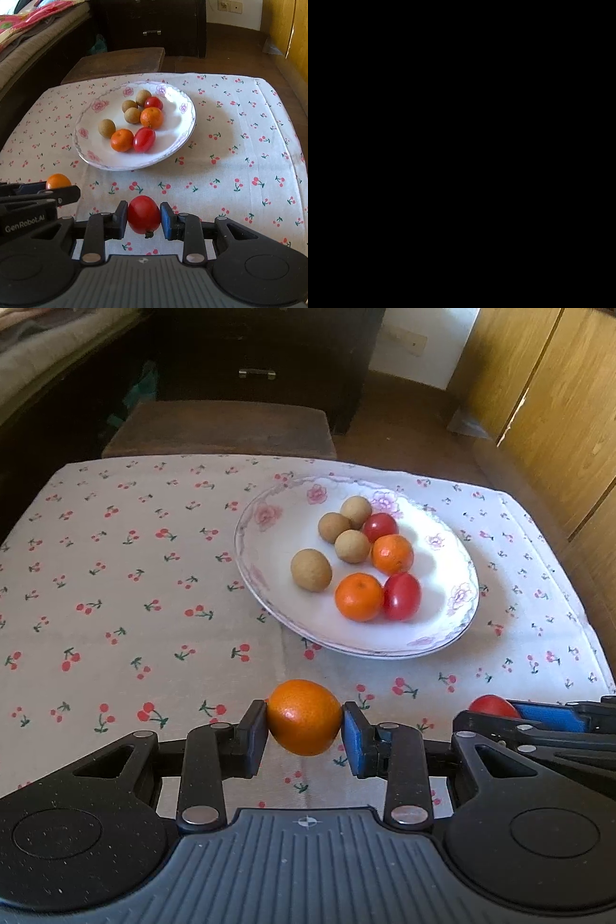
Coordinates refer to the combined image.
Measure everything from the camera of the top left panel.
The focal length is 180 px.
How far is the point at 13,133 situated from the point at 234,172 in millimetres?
457

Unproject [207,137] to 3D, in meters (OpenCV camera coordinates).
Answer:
(0.078, -0.025, 0.251)

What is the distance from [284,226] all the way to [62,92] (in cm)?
51.8

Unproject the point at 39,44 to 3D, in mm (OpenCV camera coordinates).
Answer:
(-358, -364, 400)

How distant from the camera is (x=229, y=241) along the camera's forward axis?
0.06 meters

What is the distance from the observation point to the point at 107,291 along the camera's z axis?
0.125ft

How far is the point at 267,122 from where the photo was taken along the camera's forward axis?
0.818 ft

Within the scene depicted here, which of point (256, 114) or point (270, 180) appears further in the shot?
point (256, 114)

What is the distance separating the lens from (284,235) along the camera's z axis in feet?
0.51

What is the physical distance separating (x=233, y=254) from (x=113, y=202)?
180 mm

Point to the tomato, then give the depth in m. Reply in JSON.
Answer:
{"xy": [144, 214], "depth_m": 0.125}

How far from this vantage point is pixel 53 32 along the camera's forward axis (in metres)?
0.45

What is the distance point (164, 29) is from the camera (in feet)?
2.41

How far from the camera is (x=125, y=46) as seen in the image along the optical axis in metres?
0.83

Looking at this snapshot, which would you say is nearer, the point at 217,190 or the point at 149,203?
the point at 149,203

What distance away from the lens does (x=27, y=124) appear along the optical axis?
334mm

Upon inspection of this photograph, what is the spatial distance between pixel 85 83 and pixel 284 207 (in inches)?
18.38

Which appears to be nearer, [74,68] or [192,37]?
[74,68]
